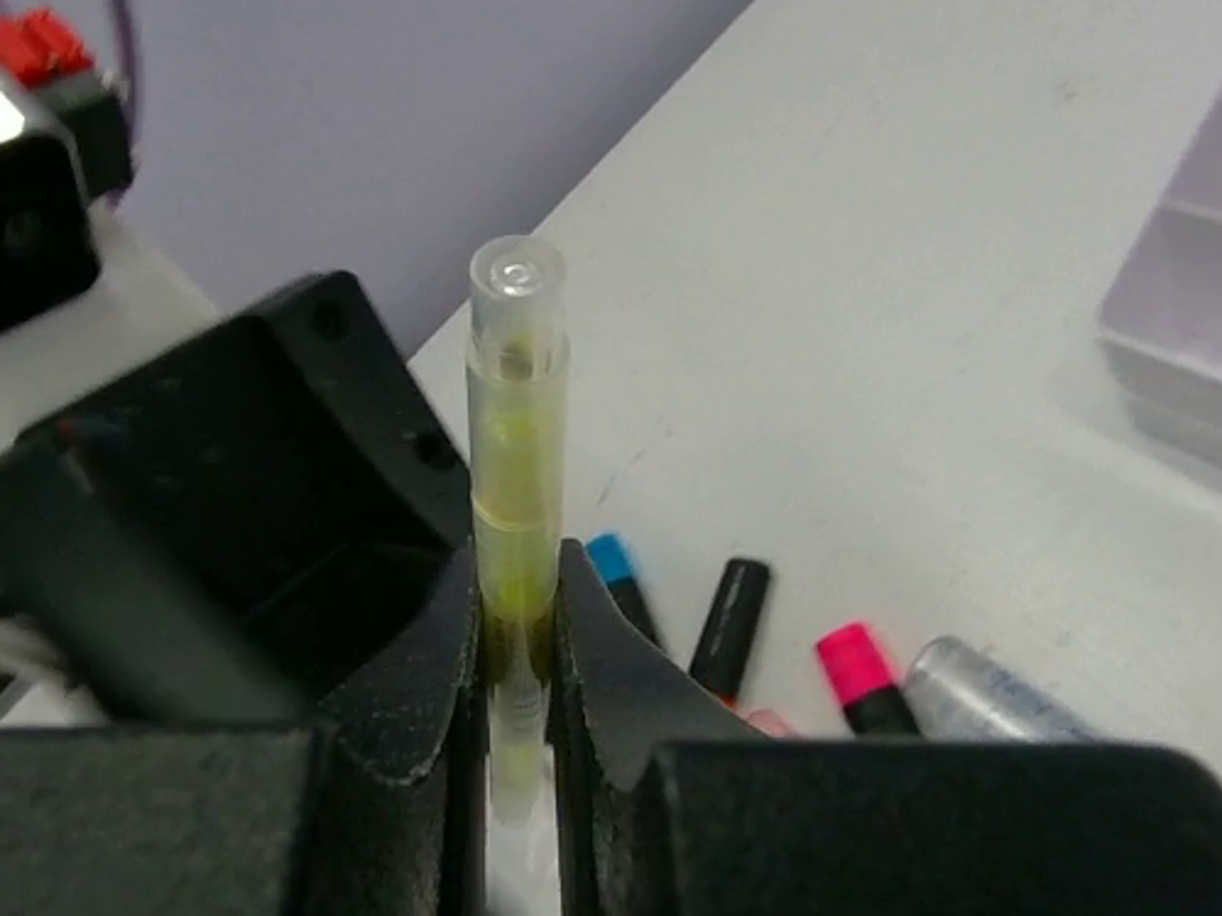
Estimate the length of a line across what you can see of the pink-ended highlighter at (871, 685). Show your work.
True span ≈ 2.5 cm
Endpoints: (838, 702), (893, 675)
Apparent span = √((893 − 838)² + (702 − 675)²) = 61 px
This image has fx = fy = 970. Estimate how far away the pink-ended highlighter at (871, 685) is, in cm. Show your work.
Depth = focal length × true span / apparent span = 970 × 2.5 / 61 = 39.8 cm
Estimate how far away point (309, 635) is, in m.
0.18
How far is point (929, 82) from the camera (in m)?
0.60
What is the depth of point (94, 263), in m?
0.18
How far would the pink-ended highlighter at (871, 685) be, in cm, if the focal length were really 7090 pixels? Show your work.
Depth = focal length × true span / apparent span = 7090 × 2.5 / 61 = 290.6 cm
